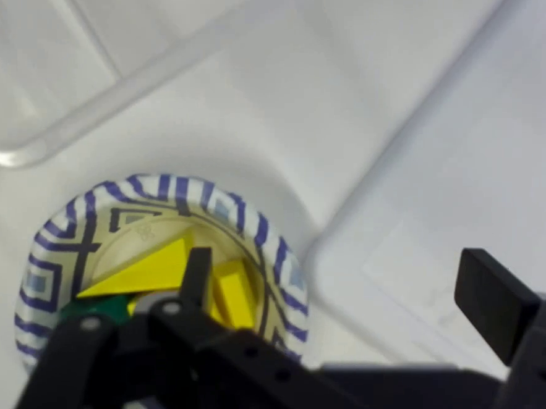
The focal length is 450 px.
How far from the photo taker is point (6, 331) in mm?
258

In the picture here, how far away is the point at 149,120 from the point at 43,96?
0.186ft

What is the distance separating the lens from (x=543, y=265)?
261 millimetres

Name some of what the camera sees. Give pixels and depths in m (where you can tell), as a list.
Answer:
- paper plate (164,190): 0.208 m
- green block (99,307)

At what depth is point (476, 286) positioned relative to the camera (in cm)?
15.2

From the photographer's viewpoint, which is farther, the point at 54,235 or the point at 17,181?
the point at 17,181

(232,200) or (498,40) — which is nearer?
(232,200)

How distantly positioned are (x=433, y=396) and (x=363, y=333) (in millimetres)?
179

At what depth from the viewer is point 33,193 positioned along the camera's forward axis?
9.60 inches

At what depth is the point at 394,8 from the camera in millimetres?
236

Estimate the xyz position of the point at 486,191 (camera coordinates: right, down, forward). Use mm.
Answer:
(116, -7, 253)

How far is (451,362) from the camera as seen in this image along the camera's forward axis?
10.53 inches

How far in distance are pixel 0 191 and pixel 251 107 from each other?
14.6 centimetres

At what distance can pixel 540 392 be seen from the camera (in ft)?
0.270

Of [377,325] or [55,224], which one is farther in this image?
[377,325]

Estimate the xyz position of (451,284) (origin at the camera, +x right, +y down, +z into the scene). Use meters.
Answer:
(0.100, 0.045, 0.261)

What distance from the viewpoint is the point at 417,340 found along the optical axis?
265 mm

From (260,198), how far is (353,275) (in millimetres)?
68
